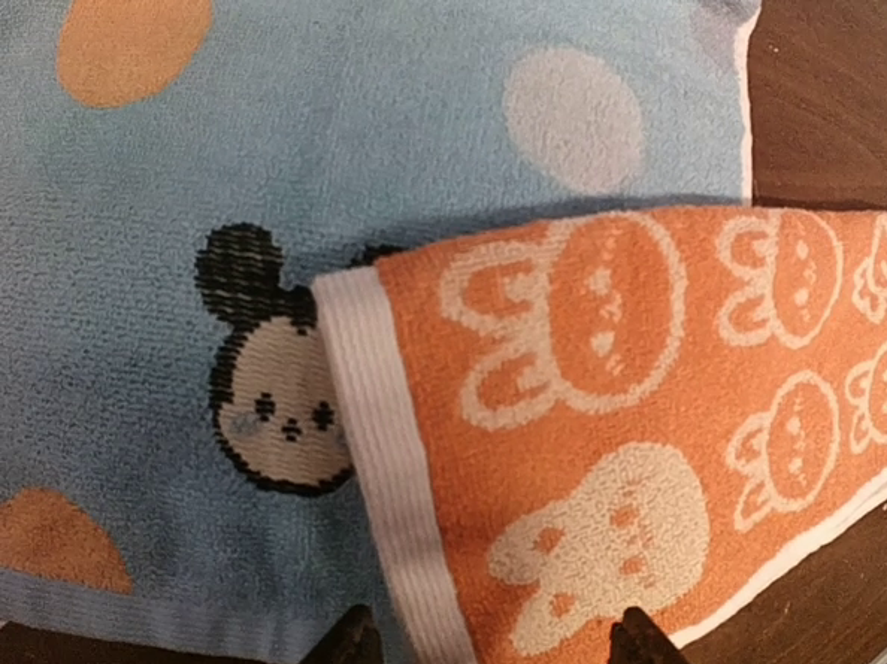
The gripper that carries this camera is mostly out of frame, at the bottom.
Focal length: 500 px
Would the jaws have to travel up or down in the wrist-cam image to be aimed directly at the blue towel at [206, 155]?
up

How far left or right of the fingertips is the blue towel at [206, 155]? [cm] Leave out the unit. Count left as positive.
+6.6

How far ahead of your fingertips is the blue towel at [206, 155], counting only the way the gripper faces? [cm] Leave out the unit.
4.2

